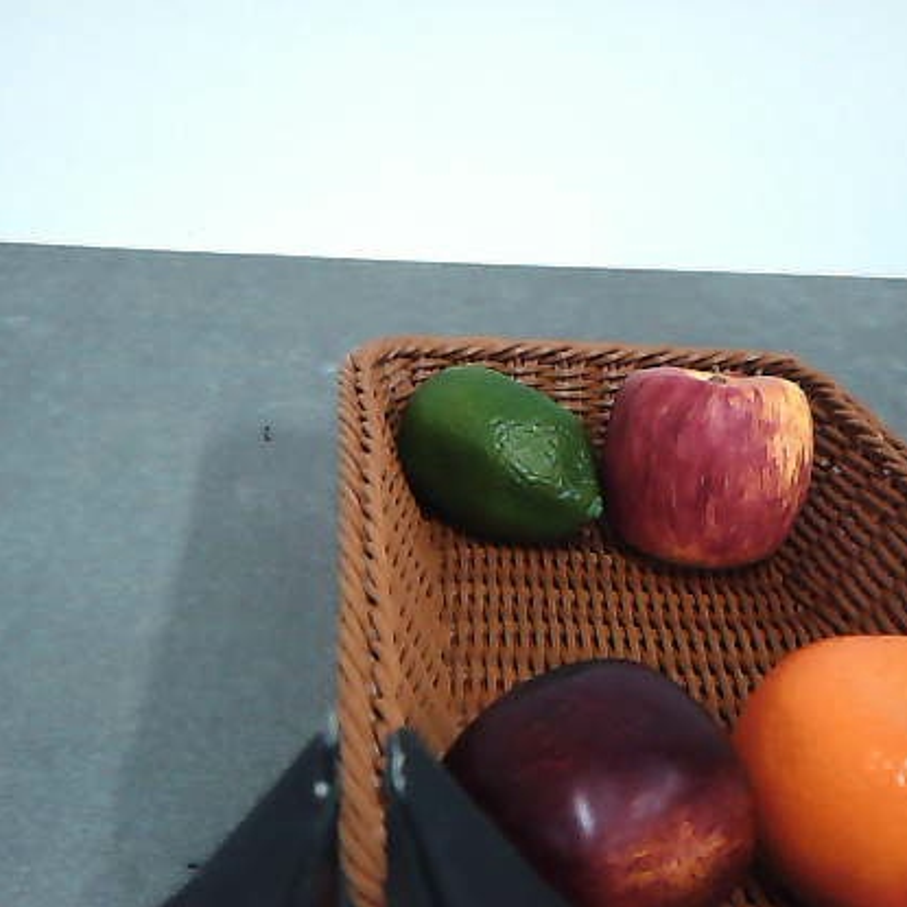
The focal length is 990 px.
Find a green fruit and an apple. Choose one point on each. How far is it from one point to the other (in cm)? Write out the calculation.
Green fruit: pixel (499, 457), depth ≈ 35.2 cm
Apple: pixel (707, 453), depth ≈ 33.1 cm
Gap across the image ≈ 6.6 cm
Depth gap = 35.2 − 33.1 = 2.1 cm
Total distance = √(gap across the image² + depth gap²) = √(6.6² + 2.1²) = 6.9 cm
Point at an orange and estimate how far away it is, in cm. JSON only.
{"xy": [892, 752], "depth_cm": 21.1}
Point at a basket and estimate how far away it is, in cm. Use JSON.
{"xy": [449, 617], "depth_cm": 33.7}
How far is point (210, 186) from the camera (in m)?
0.685
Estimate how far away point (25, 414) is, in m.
0.479
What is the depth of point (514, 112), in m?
0.663
